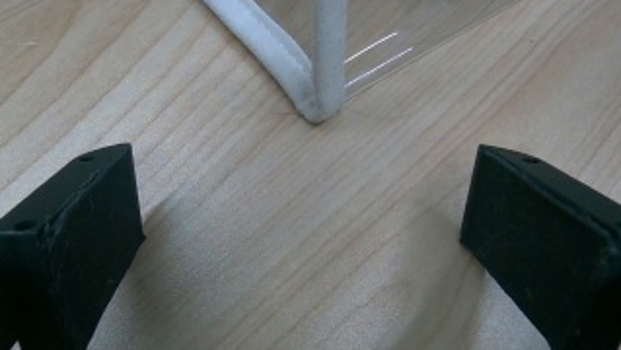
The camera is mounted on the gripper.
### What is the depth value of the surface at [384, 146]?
Around 116 mm.

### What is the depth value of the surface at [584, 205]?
Around 68 mm.

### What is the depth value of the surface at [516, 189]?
Around 80 mm.

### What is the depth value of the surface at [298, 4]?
Around 136 mm.

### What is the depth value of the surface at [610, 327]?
Around 67 mm.

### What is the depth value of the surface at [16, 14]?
Around 125 mm.

